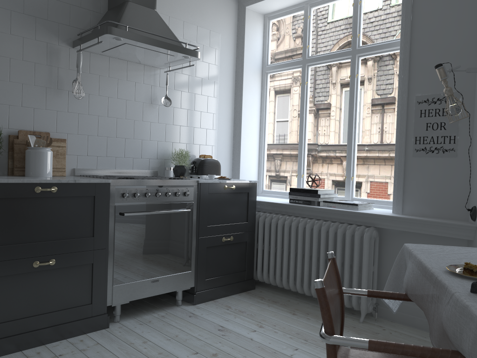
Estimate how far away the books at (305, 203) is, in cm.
383.3
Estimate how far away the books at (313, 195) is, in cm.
383.2
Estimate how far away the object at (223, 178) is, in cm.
386.9
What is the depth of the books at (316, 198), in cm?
383.3
